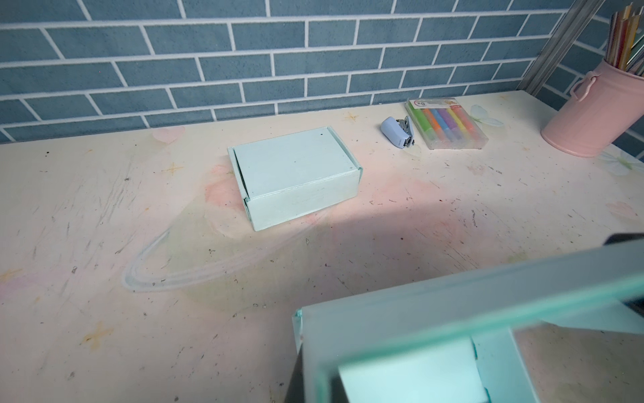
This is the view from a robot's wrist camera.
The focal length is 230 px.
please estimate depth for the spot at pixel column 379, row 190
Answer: about 33.2 centimetres
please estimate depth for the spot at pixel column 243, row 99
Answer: about 44.9 centimetres
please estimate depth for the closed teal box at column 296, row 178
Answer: about 27.9 centimetres
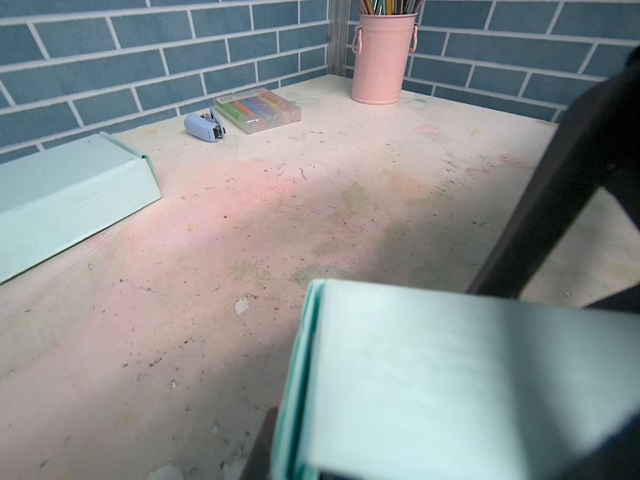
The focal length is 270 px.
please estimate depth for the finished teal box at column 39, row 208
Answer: about 20.1 centimetres
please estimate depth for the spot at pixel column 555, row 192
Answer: about 7.5 centimetres
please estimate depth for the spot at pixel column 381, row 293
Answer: about 6.5 centimetres
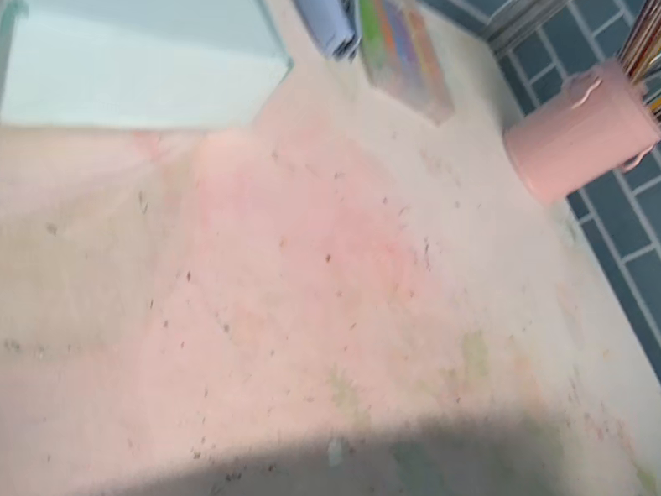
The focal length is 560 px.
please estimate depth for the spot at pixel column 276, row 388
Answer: about 25.1 centimetres
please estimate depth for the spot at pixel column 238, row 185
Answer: about 29.9 centimetres
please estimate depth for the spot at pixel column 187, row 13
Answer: about 25.6 centimetres
